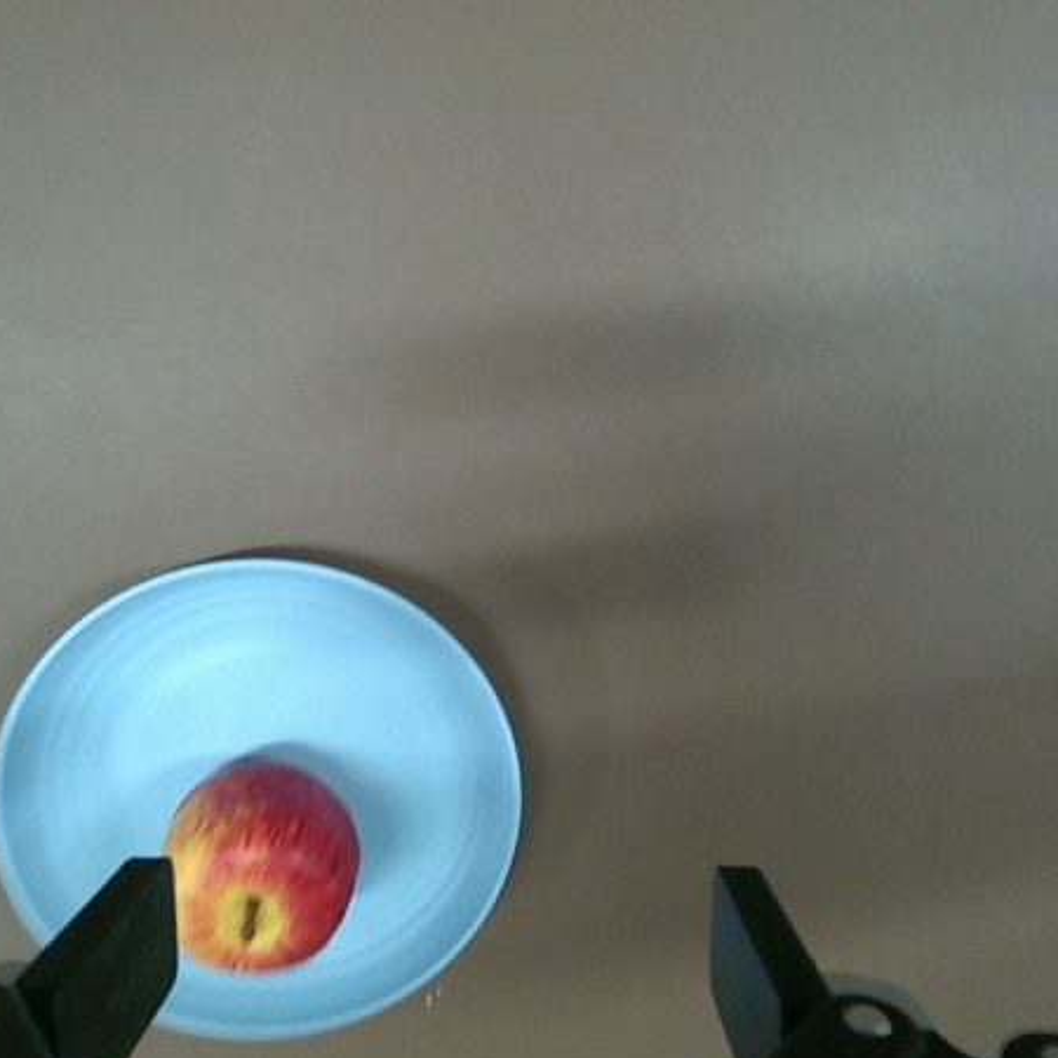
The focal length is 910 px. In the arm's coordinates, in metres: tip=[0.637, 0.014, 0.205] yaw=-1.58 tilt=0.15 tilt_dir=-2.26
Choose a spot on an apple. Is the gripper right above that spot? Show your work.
Apple: pixel (264, 845)
Going straight down, the gripper lands at: (418, 648)
Error right in the picture ≈ -0.056 m
Error up in the picture ≈ -0.056 m
Picture right, in the arm's axes = (cos(yaw), sin(yaw)) = (cos(-1.58), sin(-1.58)) = (-0.009, -1.000)
Picture up, in the arm's axes = (-sin(yaw), cos(yaw)) = (1.000, -0.009)
Move = error right * picture right + error up * picture up = -0.056 * (-0.009, -1.000) + (-0.056) * (1.000, -0.009) = (-0.055, 0.057) m
Goal = tip + move = (0.637, 0.014) + (-0.055, 0.057) = (0.582, 0.071) m
Length of the move = sqrt((-0.055)^2 + 0.057^2) = 0.079 m
Lined up (within 0.02 m)? 0.079 >= 0.02, so no
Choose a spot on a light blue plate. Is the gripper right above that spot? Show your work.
Light blue plate: pixel (295, 659)
Going straight down, the gripper lands at: (418, 648)
Error right in the picture ≈ -0.048 m
Error up in the picture ≈ -0.004 m
Picture right, in the arm's axes = (cos(yaw), sin(yaw)) = (cos(-1.58), sin(-1.58)) = (-0.009, -1.000)
Picture up, in the arm's axes = (-sin(yaw), cos(yaw)) = (1.000, -0.009)
Move = error right * picture right + error up * picture up = -0.048 * (-0.009, -1.000) + (-0.004) * (1.000, -0.009) = (-0.004, 0.048) m
Goal = tip + move = (0.637, 0.014) + (-0.004, 0.048) = (0.633, 0.062) m
Length of the move = sqrt((-0.004)^2 + 0.048^2) = 0.048 m
Lined up (within 0.02 m)? 0.048 >= 0.02, so no
